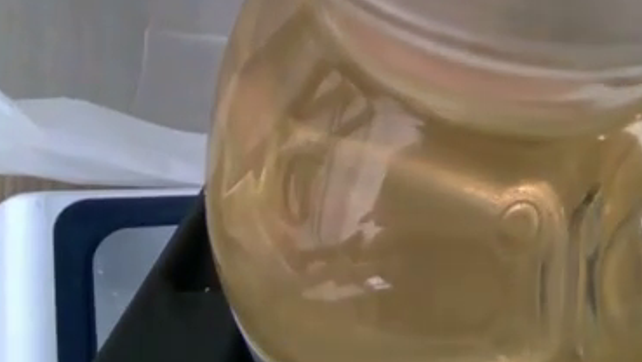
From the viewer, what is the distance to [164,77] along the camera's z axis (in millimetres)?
306

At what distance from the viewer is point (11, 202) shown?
0.220 meters

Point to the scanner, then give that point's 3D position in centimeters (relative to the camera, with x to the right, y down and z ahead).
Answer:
[16,305], at (-10.9, 4.4, 21.4)

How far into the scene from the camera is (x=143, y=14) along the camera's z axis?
306mm

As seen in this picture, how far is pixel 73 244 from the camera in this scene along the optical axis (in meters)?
0.224

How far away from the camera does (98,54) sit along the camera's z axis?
11.34 inches

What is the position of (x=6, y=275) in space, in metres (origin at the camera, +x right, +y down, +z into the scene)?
(-0.115, 0.034, 0.217)

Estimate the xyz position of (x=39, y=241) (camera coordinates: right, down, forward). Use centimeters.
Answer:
(-10.5, 2.2, 22.0)

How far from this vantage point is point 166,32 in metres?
0.311

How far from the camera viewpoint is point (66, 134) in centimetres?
18.9

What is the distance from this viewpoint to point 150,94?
300 mm
